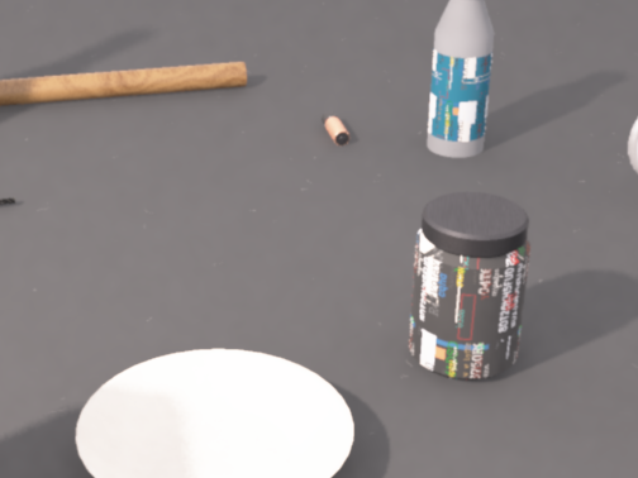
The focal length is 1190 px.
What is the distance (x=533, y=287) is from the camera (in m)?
0.852

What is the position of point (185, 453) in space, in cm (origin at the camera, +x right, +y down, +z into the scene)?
(-7.5, 12.1, 66.6)

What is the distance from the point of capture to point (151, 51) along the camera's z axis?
1298 mm

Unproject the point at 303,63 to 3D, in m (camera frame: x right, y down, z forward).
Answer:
(-0.017, -0.187, 1.267)

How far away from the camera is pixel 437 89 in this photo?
1.036 metres

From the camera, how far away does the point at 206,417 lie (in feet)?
2.284

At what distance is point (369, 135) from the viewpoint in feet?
3.588

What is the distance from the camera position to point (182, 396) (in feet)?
2.315

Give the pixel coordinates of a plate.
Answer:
(214, 433)

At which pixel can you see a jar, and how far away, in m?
[469,285], 0.708 m

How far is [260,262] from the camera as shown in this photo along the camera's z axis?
87.5 centimetres

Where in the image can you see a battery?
[336, 128]

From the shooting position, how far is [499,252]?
70.2 cm

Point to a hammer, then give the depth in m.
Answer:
(74,87), 1.145 m
